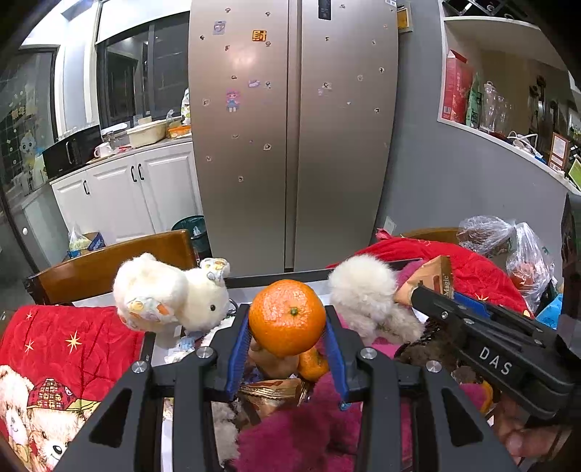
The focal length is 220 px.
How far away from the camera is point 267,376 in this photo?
14.9 cm

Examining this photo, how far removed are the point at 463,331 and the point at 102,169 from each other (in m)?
1.700

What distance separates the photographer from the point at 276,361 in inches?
5.78

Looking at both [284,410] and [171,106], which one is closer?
[284,410]

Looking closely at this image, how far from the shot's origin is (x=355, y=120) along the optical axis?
817 mm

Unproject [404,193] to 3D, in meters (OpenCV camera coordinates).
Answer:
(0.580, -0.278, 0.959)

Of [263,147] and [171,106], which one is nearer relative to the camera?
[263,147]

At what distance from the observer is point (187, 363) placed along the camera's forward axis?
66 mm

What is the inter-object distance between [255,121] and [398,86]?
2.381ft

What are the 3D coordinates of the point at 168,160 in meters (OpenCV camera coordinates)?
(-0.709, -0.543, 1.136)

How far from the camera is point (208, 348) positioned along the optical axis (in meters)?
0.076

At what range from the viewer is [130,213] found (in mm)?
1269

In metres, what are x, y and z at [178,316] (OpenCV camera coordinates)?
(-0.085, 0.052, 0.156)

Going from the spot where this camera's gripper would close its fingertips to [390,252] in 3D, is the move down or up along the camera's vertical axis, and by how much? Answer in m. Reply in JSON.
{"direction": "up", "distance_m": 0.032}

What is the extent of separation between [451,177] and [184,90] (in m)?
1.737

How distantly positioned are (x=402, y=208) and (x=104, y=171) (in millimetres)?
1809

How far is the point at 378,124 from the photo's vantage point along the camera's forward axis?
83.7 centimetres

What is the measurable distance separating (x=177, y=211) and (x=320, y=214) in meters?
0.941

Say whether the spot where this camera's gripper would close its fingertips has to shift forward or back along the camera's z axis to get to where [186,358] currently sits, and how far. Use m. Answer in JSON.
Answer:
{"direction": "back", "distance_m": 0.062}

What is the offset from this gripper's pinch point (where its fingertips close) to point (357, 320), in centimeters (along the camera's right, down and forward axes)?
(5.4, 1.7, 2.6)

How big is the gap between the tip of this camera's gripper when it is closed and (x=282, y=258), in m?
1.103

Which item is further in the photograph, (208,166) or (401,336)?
(208,166)

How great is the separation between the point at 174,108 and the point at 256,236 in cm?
121.1

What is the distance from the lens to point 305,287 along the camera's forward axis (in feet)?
0.351

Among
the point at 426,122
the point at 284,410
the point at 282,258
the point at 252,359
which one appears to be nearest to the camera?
the point at 284,410

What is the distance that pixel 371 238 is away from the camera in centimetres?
126.2

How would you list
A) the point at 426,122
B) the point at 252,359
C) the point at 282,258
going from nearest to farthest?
the point at 252,359
the point at 426,122
the point at 282,258
